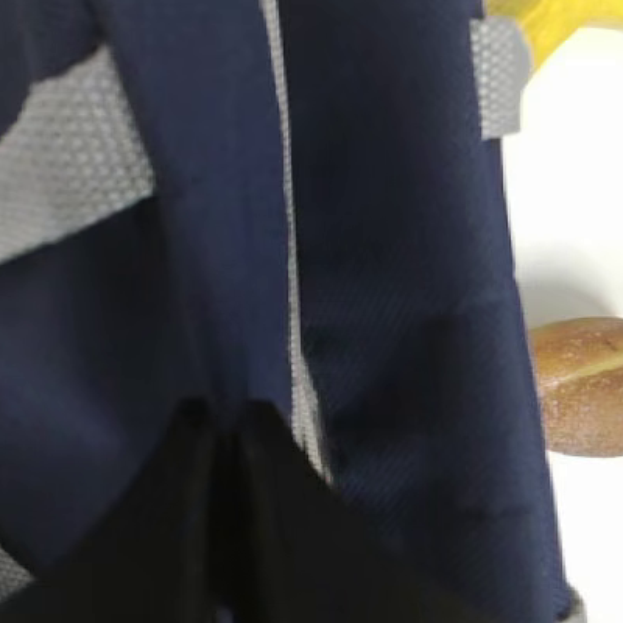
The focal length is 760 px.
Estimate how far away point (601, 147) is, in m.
0.411
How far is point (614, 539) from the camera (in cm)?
45.9
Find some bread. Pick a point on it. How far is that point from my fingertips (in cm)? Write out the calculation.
Where the fingertips would meet: pixel (230, 489), depth ~ 12.0 cm
Bread: pixel (612, 391), depth ~ 37.4 cm
Forward = object depth - fingertip depth = 37.4 - 12.0 = 25.4 cm
Right of the fingertips ~ 19.0 cm
Down from the fingertips ~ 1.8 cm
Total distance = sqrt(forward**2 + right**2 + down**2) = sqrt(25.4**2 + 19.0**2 + 1.8**2) = 31.8 cm
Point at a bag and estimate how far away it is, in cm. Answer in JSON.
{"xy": [100, 183], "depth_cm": 10.7}
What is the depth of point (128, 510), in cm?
8.4
